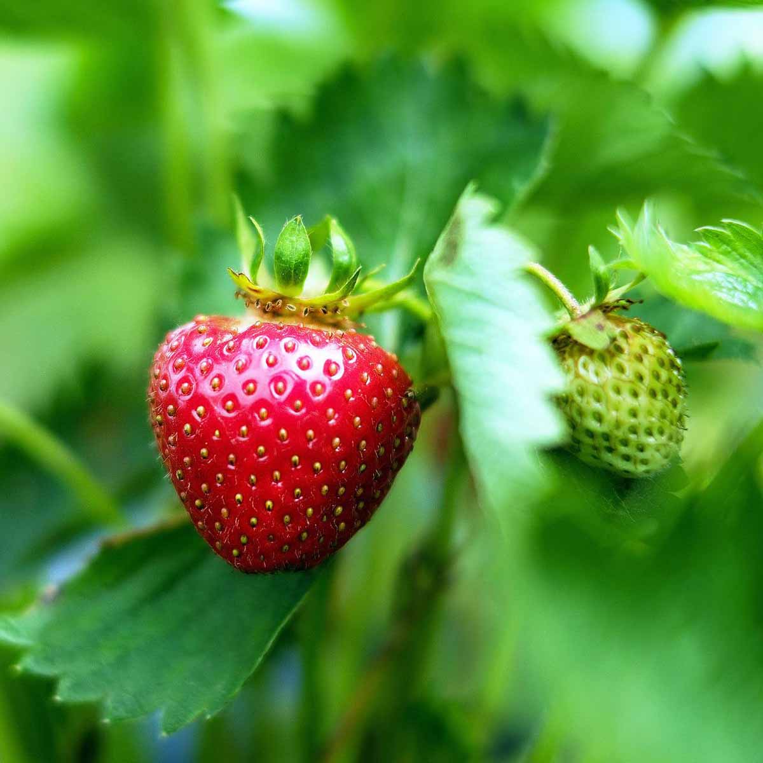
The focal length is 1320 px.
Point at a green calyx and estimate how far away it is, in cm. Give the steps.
Location: (297, 270)
Opposite edges: (240, 252), (399, 302)
Size in the image = √((399 - 240)² + (302 - 252)²) = 167 px
Actual size ≈ 2.2 cm
Depth = focal length × actual size / size in the image = 1320 × 2.2 / 167 = 17.4 cm
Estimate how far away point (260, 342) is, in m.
0.169
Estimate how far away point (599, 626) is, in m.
0.130
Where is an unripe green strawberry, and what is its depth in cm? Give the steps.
Location: (624, 398)
Opposite edges: (607, 314), (639, 476)
Size in the image = √((639 - 607)² + (476 - 314)²) = 165 px
Actual size ≈ 2.0 cm
Depth = focal length × actual size / size in the image = 1320 × 2.0 / 165 = 16.0 cm
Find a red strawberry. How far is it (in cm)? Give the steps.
Location: (279, 435)
Opposite edges: (151, 371), (386, 488)
Size in the image = √((386 - 151)² + (488 - 371)²) = 263 px
Actual size ≈ 3.3 cm
Depth = focal length × actual size / size in the image = 1320 × 3.3 / 263 = 16.6 cm
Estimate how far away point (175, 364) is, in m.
0.171
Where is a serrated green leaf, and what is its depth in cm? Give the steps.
Location: (495, 351)
Opposite edges: (468, 189), (520, 503)
Size in the image = √((520 - 468)² + (503 - 189)²) = 318 px
Actual size ≈ 3.4 cm
Depth = focal length × actual size / size in the image = 1320 × 3.4 / 318 = 14.1 cm
